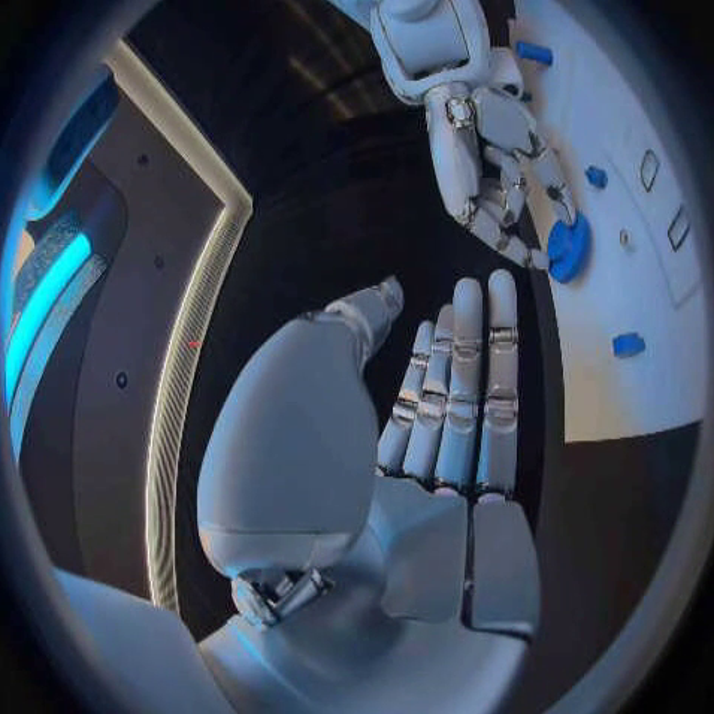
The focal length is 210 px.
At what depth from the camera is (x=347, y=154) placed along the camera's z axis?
0.905m

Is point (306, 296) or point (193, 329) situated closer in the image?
point (306, 296)

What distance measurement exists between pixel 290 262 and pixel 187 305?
2.519 ft

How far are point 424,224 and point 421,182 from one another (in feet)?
0.628

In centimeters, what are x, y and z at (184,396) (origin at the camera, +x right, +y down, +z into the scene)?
(-104.9, 19.1, 95.4)

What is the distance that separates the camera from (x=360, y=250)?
27.40 inches

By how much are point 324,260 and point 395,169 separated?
45.5 centimetres

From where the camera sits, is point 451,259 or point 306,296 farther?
point 306,296

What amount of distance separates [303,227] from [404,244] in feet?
1.730

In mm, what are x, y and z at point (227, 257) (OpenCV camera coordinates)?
(-906, -555, 1182)

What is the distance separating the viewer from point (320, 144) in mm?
939

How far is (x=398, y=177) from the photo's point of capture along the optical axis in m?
0.710

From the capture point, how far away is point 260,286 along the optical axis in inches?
36.13

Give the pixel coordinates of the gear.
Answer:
(568, 247)

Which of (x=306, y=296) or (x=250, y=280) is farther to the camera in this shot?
(x=250, y=280)

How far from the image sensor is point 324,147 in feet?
3.113

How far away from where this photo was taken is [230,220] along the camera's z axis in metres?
1.192

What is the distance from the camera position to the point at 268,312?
0.839 m
